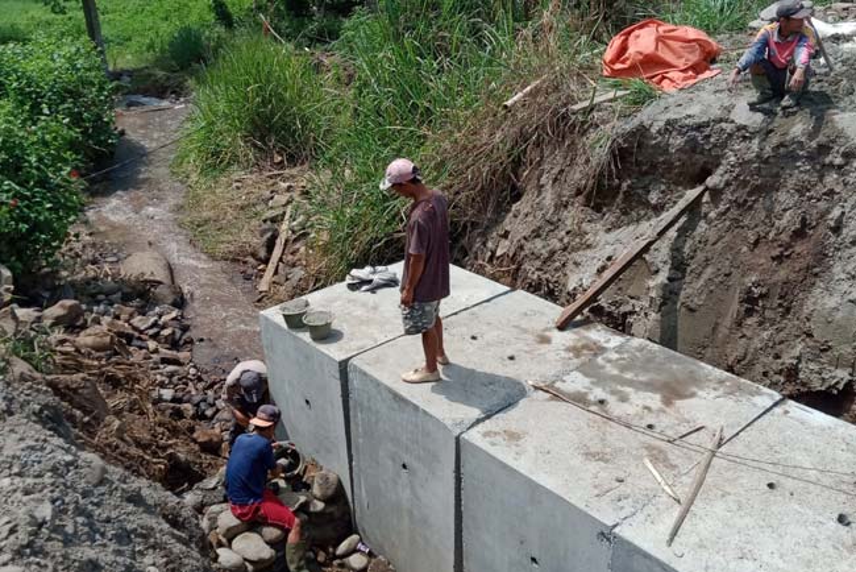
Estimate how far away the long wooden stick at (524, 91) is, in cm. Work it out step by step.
Edge pixels: (502, 107), (544, 78)
True size ≈ 43.1 cm
Size in pixels = √((544 − 502)² + (107 − 78)²) = 51 px
Focal length ≈ 790 px
Depth = focal length × true size / size in pixels = 790 × 43.1 / 51 = 667.6 cm
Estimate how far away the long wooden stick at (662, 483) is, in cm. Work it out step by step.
Edge pixels: (643, 458), (679, 503)
True size ≈ 25.2 cm
Size in pixels = √((679 − 643)² + (503 − 458)²) = 58 px
Depth = focal length × true size / size in pixels = 790 × 25.2 / 58 = 343.2 cm
